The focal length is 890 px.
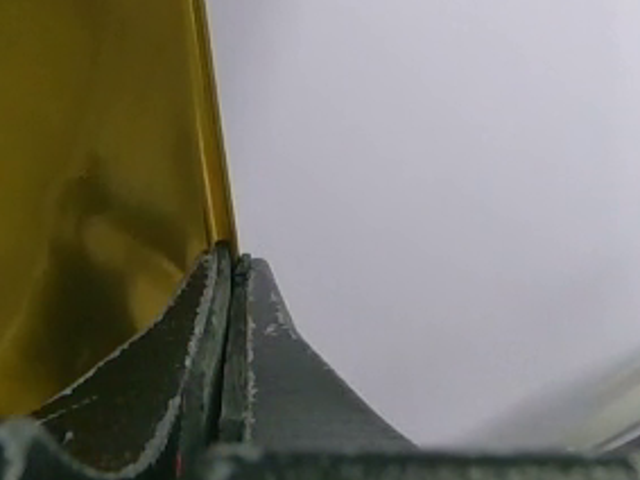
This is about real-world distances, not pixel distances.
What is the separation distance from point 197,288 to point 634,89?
827 mm

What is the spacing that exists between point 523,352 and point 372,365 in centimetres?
16.1

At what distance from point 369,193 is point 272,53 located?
17.1 centimetres

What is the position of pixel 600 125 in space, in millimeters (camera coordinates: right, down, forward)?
(276, -114, 881)

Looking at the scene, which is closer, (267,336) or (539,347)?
(267,336)

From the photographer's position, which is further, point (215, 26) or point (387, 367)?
point (387, 367)

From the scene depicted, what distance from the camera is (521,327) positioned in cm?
95.2

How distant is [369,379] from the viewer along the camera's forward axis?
965mm

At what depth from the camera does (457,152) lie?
0.89 meters

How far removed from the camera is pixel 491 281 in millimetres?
933

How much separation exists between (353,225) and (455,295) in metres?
0.13

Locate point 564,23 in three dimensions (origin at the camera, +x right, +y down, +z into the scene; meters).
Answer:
(0.234, -0.208, 0.846)

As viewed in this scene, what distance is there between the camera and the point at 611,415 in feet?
3.23

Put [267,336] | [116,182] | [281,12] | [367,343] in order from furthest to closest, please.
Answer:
[367,343] > [281,12] > [116,182] > [267,336]

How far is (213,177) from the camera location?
0.13 metres

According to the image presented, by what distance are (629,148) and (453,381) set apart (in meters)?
0.30

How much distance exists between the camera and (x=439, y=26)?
2.763 ft

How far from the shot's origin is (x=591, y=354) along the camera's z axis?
3.160ft

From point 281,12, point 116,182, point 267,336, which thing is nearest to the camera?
point 267,336

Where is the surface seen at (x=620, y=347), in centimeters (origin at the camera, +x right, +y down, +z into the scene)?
(31.6, 11.1, 96.0)

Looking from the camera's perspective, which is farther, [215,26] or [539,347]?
[539,347]

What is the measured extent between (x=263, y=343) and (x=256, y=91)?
77.3cm

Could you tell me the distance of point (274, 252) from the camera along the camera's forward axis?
914 mm
